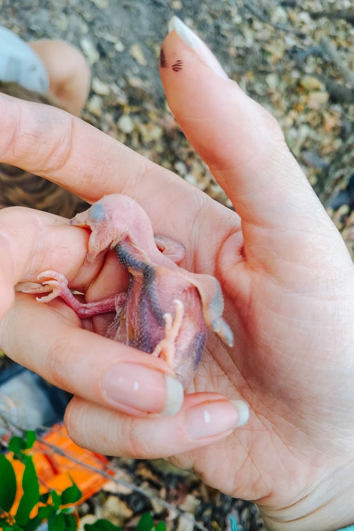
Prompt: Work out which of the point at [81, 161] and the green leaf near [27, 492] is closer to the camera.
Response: The green leaf near [27, 492] is in front.

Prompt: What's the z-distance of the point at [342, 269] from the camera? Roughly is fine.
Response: That's 32 centimetres.

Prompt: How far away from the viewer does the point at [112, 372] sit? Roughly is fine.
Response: About 27 centimetres.

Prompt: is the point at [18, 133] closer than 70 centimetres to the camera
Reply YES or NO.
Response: YES.

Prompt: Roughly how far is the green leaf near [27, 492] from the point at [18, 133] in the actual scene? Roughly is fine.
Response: About 18 centimetres, straight-line.

